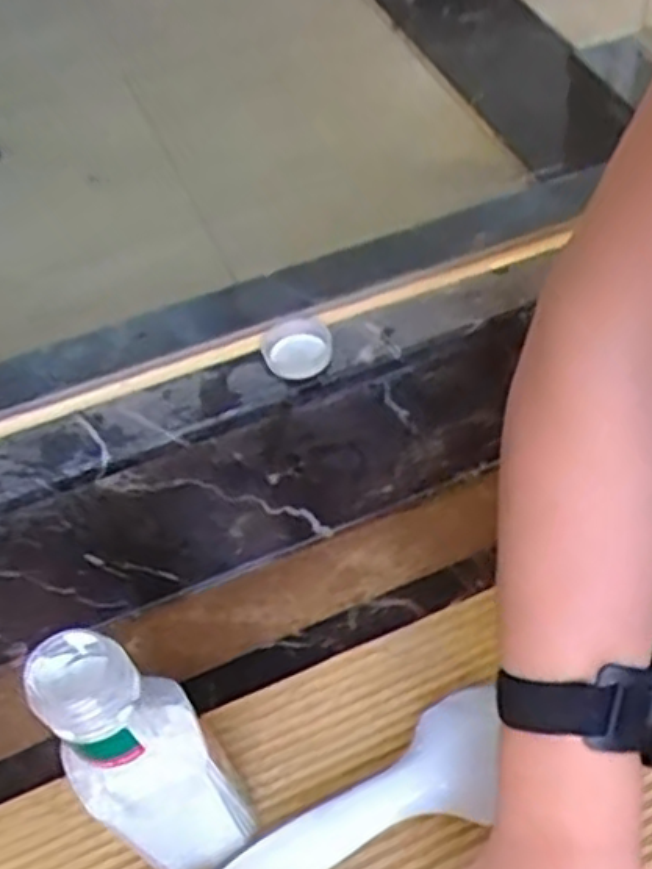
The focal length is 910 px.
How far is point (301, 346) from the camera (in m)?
0.531
